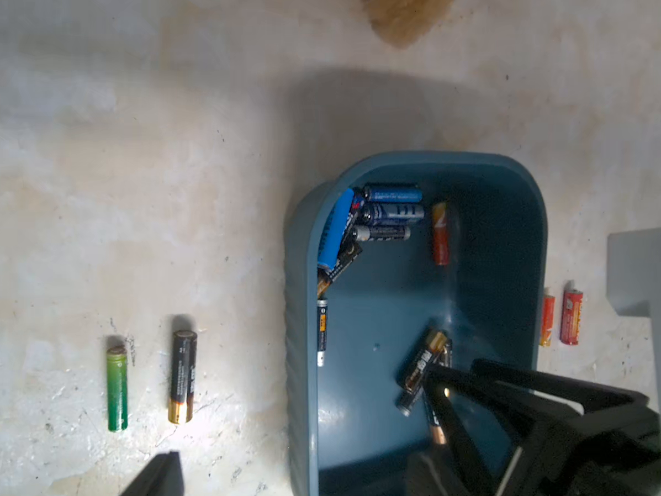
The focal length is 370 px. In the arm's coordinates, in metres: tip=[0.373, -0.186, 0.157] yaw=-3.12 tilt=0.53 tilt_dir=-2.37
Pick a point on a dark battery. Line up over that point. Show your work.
Dark battery: pixel (183, 341)
Going straight down, the gripper lands at: (212, 324)
Offset right in the image ≈ -0.017 m
Offset up in the image ≈ -0.004 m
Image right, in the arm's axes = (cos(yaw), sin(yaw)) = (cos(-3.12), sin(-3.12)) = (-1.000, -0.022)
Image up, in the arm's axes = (-sin(yaw), cos(yaw)) = (0.022, -1.000)
Move = offset right · image right + offset up · image up = -0.017 · (-1.000, -0.022) + (-0.004) · (0.022, -1.000) = (0.017, 0.004) m
Target = tip + move = (0.373, -0.186) + (0.017, 0.004) = (0.390, -0.182) m
Distance to move = √(0.017² + 0.004²) = 0.017 m
Lined up before the move (within 0.02 m)? 0.017 < 0.02, so yes
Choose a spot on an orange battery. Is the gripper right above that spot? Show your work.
Orange battery: pixel (574, 297)
Going straight down, the gripper lands at: (212, 324)
Offset right in the image ≈ 0.325 m
Offset up in the image ≈ -0.011 m, after correcting for the viewing angle (in raw pixels, the point is above the landing spot)
Image right, in the arm's axes = (cos(yaw), sin(yaw)) = (cos(-3.12), sin(-3.12)) = (-1.000, -0.022)
Image up, in the arm's axes = (-sin(yaw), cos(yaw)) = (0.022, -1.000)
Move = offset right · image right + offset up · image up = 0.325 · (-1.000, -0.022) + (-0.011) · (0.022, -1.000) = (-0.325, 0.004) m
Target = tip + move = (0.373, -0.186) + (-0.325, 0.004) = (0.048, -0.182) m
Distance to move = √((-0.325)² + 0.004²) = 0.325 m
Lined up (within 0.02 m)? 0.325 ≥ 0.02, so no
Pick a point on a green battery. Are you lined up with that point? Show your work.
Green battery: pixel (117, 354)
Going straight down, the gripper lands at: (212, 324)
Offset right in the image ≈ -0.051 m
Offset up in the image ≈ -0.008 m
Image right, in the arm's axes = (cos(yaw), sin(yaw)) = (cos(-3.12), sin(-3.12)) = (-1.000, -0.022)
Image up, in the arm's axes = (-sin(yaw), cos(yaw)) = (0.022, -1.000)
Move = offset right · image right + offset up · image up = -0.051 · (-1.000, -0.022) + (-0.008) · (0.022, -1.000) = (0.051, 0.009) m
Target = tip + move = (0.373, -0.186) + (0.051, 0.009) = (0.424, -0.177) m
Distance to move = √(0.051² + 0.009²) = 0.052 m
Lined up (within 0.02 m)? 0.052 ≥ 0.02, so no
